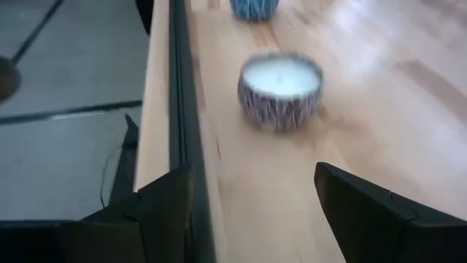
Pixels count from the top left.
Along the tool axis, the black frame rail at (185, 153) sits beyond the tool tip by 43 mm.
The remaining forward travel before the fingers are even with the black cup-shaped candle holder at (281, 76) is 74 mm.
With respect to the gripper tips, the lateral displacement of the black cup-shaped candle holder at (281, 76) is 22 mm to the right.
